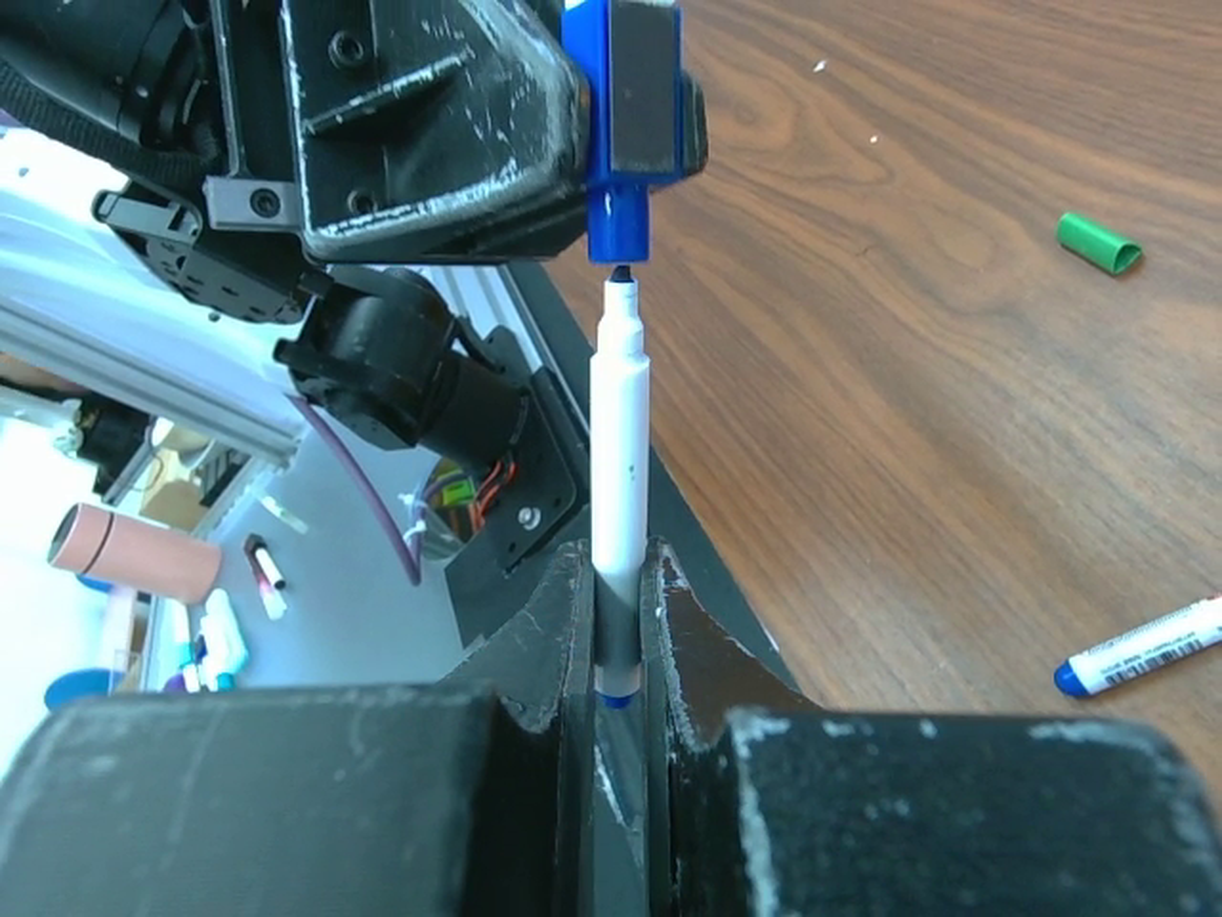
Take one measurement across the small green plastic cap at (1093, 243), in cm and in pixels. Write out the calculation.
True span: about 3.0 cm
Edges: (1059, 226), (1132, 262)
Span in the image = sqrt((1132 - 1059)^2 + (262 - 226)^2) = 81 px
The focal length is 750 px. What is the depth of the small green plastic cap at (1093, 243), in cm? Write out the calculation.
Distance from the camera = focal length * true span / span in the image = 750 * 3.0 / 81 = 27.8 cm
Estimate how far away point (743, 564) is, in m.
0.34
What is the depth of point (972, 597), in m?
0.27
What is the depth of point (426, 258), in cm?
16.0
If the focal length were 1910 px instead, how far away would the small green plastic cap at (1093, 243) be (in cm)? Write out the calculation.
Distance from the camera = focal length * true span / span in the image = 1910 * 3.0 / 81 = 70.7 cm
